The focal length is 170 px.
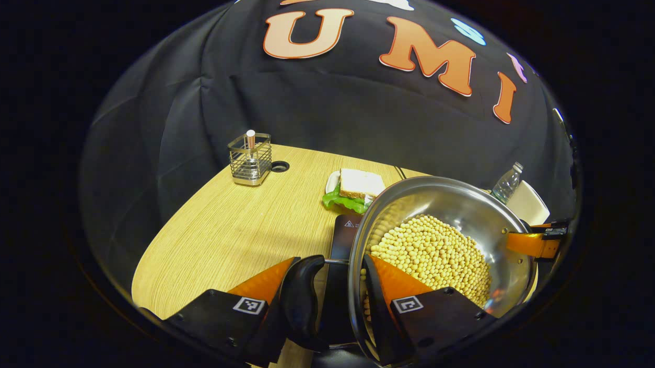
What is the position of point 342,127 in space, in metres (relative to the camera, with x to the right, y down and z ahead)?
(0.055, -0.239, 0.584)

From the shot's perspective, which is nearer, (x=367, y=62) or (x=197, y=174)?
(x=367, y=62)

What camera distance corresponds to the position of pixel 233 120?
1.911 feet

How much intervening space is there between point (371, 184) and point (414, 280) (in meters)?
0.294

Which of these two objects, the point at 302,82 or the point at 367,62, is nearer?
the point at 367,62

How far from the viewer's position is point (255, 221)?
275 mm

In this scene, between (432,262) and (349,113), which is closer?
(432,262)

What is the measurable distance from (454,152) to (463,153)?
0.054 meters

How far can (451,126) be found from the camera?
0.486 metres

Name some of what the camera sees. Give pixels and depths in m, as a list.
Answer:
- bench [227, 236]: 0.232 m
- soybeans [431, 257]: 0.158 m
- sandwich [355, 190]: 0.330 m
- induction cooktop [341, 246]: 0.203 m

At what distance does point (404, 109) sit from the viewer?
0.494m

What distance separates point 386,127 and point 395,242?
51.1cm

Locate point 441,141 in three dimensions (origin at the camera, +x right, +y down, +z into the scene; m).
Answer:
(0.460, -0.195, 0.540)

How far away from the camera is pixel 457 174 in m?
0.613

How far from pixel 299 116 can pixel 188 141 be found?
1.502 ft

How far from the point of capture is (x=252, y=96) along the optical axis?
1.760 ft

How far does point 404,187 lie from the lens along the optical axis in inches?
7.20

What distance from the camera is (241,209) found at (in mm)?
292
